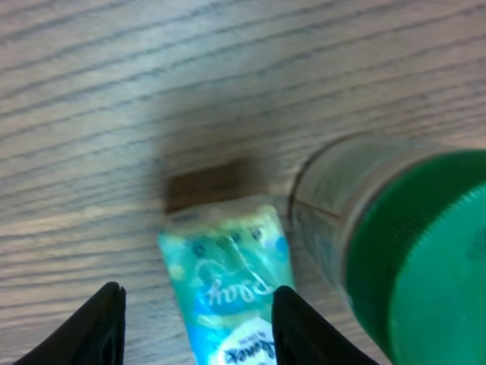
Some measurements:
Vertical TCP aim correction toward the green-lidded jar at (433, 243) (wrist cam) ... Up.
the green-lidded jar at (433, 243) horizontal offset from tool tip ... 5 centimeters right.
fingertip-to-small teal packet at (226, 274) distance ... 2 centimeters.
